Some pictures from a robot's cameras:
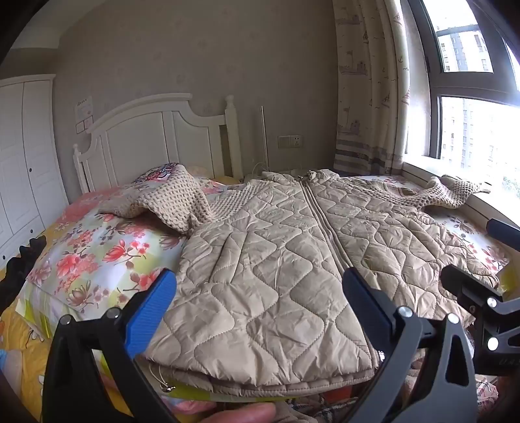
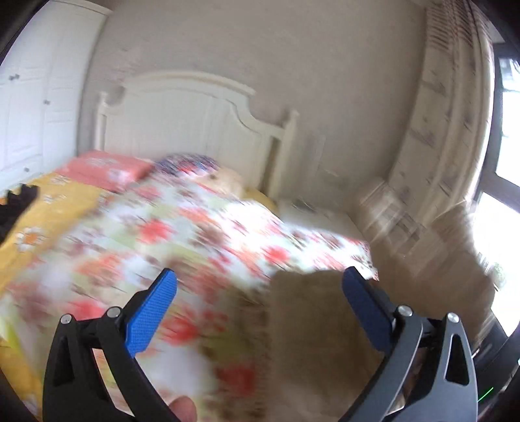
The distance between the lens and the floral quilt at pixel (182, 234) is 0.39 m.
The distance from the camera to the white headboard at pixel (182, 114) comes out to 1.13 m.
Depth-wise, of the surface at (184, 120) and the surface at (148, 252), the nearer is the surface at (148, 252).
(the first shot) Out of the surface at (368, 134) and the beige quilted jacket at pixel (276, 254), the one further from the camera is the surface at (368, 134).
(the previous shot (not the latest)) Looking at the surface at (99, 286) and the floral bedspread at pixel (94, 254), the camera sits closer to the surface at (99, 286).
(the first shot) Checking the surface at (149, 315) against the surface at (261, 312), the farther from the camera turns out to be the surface at (261, 312).
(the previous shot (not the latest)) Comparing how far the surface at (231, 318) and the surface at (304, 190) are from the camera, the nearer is the surface at (231, 318).
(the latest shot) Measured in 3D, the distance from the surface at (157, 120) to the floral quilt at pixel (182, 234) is 1.17 m.
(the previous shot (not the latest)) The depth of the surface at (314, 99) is 1.17 m.
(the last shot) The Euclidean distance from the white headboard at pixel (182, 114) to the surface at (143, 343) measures 1.36 m.
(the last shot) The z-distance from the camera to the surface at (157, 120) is 1.15 m.
